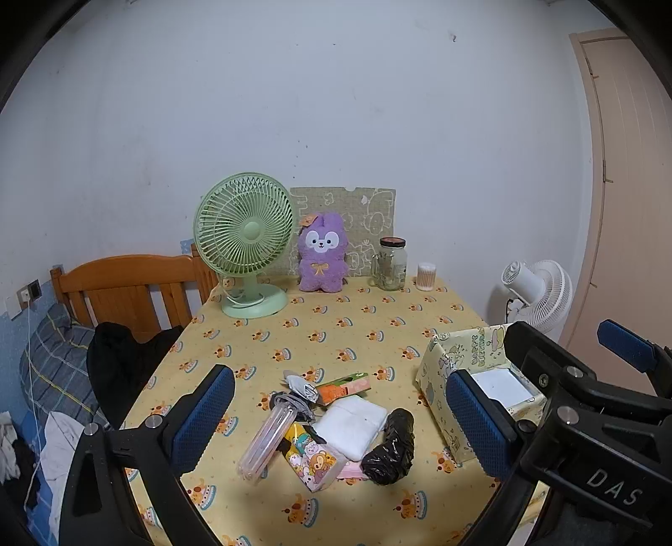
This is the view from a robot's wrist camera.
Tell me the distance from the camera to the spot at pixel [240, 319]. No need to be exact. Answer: 57cm
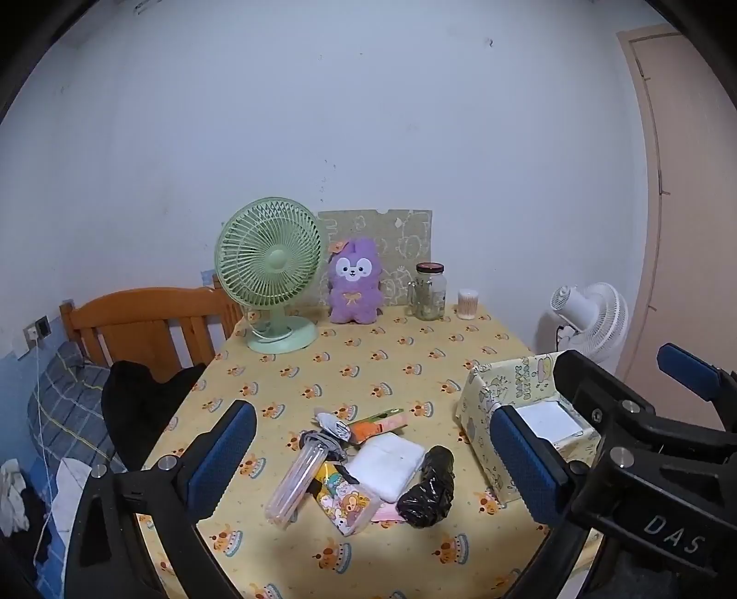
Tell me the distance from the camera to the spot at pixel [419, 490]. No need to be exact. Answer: 25cm
